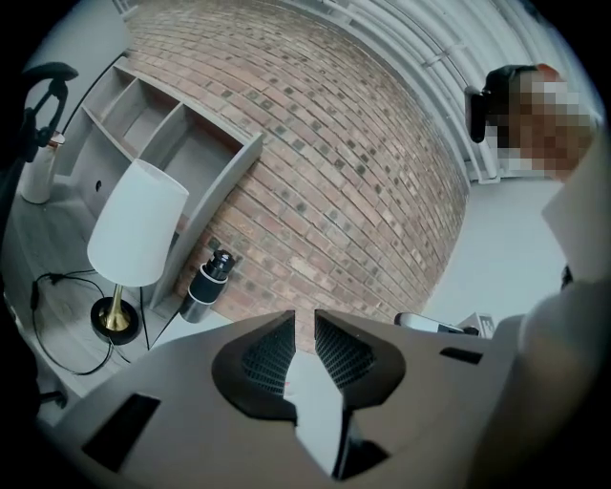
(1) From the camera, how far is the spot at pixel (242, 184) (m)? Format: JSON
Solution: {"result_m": 0.436}
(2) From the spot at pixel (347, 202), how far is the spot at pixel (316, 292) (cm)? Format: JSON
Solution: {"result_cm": 37.8}
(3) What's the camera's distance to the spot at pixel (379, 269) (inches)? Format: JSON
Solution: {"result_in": 25.0}
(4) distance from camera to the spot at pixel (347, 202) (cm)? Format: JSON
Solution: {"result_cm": 54.0}
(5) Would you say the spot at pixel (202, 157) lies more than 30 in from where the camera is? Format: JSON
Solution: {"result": false}
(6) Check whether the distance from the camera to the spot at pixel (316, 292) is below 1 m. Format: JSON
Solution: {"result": true}
